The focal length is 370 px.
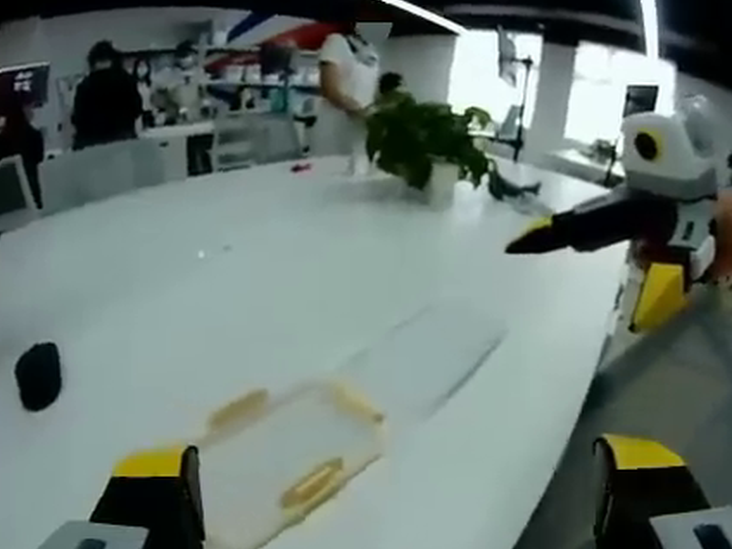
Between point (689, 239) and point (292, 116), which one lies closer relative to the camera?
point (689, 239)

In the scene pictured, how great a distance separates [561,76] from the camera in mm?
4412

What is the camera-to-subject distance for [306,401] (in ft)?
1.086

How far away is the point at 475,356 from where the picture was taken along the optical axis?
0.407 meters

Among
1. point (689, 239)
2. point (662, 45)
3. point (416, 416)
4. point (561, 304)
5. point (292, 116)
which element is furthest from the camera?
point (662, 45)

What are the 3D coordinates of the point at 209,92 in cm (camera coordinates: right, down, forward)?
(-215.0, -243.1, 418.7)

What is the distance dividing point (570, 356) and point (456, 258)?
29.5 centimetres

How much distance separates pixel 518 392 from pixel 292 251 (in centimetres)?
43.4

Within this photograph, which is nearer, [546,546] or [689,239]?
[689,239]

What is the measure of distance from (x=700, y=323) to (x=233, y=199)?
95.2 cm

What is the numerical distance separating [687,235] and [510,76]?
7.904 feet

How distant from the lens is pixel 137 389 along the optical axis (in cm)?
31.2

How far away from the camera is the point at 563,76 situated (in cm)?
439.5

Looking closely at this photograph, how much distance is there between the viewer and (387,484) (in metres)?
0.256

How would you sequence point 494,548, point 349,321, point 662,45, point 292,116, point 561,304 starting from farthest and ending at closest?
point 662,45 → point 292,116 → point 561,304 → point 349,321 → point 494,548

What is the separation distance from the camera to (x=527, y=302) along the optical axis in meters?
0.523

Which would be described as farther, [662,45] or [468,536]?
[662,45]

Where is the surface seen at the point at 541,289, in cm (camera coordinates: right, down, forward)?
(29.3, 2.4, 56.6)

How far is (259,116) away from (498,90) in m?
4.143

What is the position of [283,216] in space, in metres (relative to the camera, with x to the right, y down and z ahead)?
(-0.181, -0.126, 0.785)

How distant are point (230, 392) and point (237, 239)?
39.3 centimetres

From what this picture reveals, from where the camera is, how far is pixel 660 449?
7.2 cm

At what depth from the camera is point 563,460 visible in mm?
290
